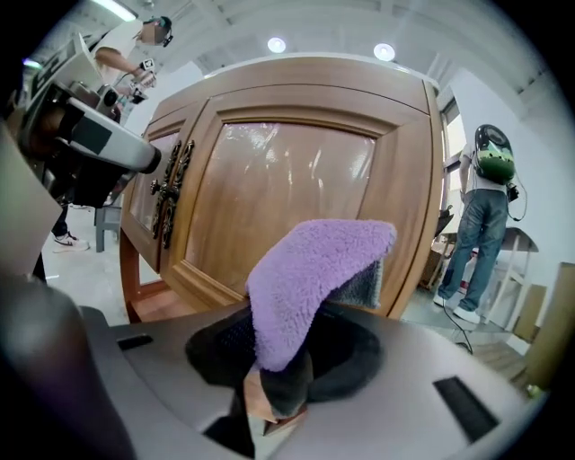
Need the closer of the surface at (x=260, y=227) and the surface at (x=375, y=180) to the camera. Answer in a sentence.
Answer: That would be the surface at (x=375, y=180).
i need the depth for the surface at (x=295, y=189)
Round it. Tell me briefly.
Answer: Around 11 cm.
In this picture, how far from the camera is the surface at (x=302, y=134)? Round it. Tell me briefly.
Answer: 11 cm from the camera.
What's the as-the-crow-flies distance from the surface at (x=295, y=189) to the surface at (x=302, y=134)? Round it. Answer in a sentence.
Answer: I get 5 cm.
Where along the depth axis is the surface at (x=400, y=167), counting from the camera? Round it. Answer in a sentence.
Answer: I'd estimate 8 cm.
